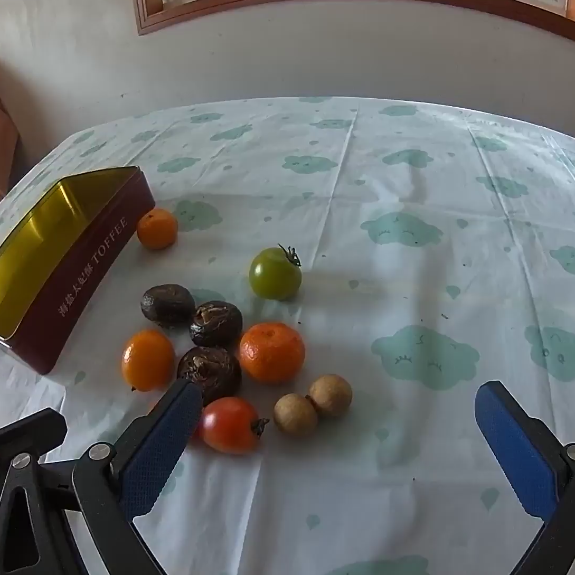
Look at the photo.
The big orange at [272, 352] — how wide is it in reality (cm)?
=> 3.8 cm
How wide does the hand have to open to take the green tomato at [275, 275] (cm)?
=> 3.6 cm
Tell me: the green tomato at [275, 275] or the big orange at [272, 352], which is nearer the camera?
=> the big orange
